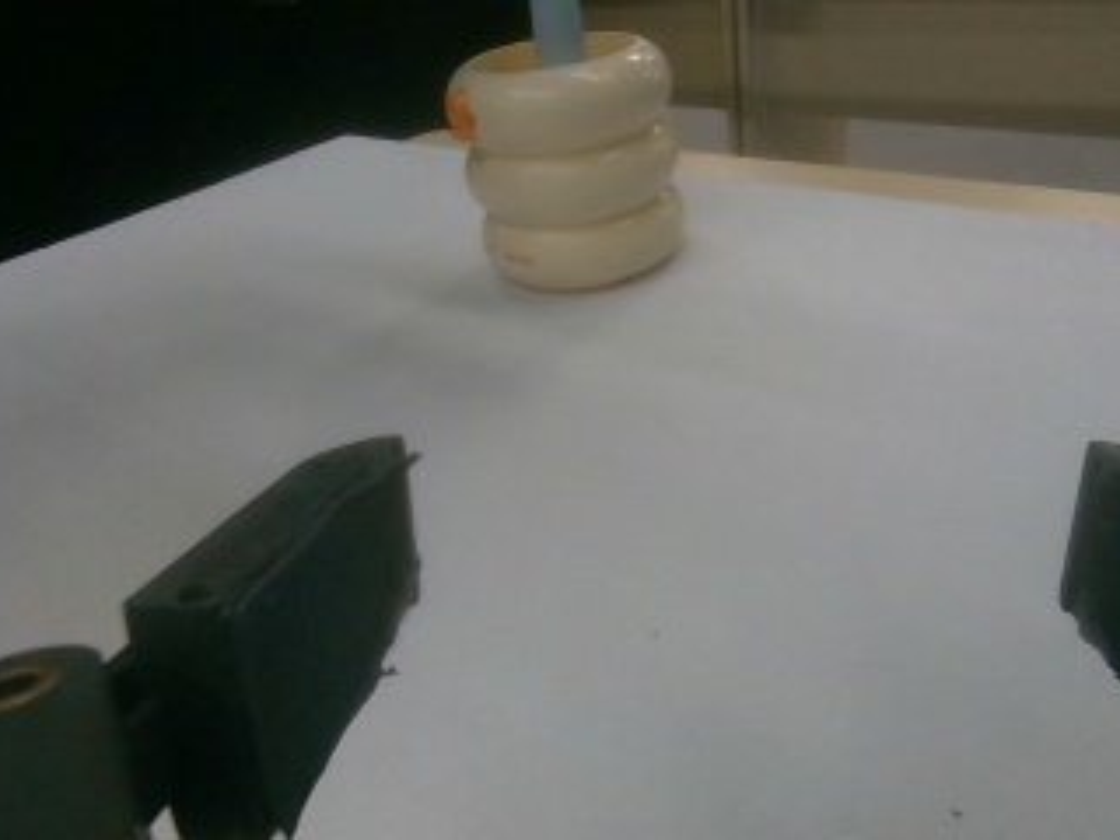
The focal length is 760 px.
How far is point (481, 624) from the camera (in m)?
0.21
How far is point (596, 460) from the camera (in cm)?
26.3
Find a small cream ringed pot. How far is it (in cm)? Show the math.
Pixel: (572, 155)
Endpoints: (555, 66), (585, 285)
Size in pixels = √((585 − 555)² + (285 − 66)²) = 221 px
Real size ≈ 9.5 cm
Depth = focal length × real size ÷ size in pixels = 760 × 9.5 ÷ 221 = 32.7 cm
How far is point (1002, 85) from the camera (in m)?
1.51
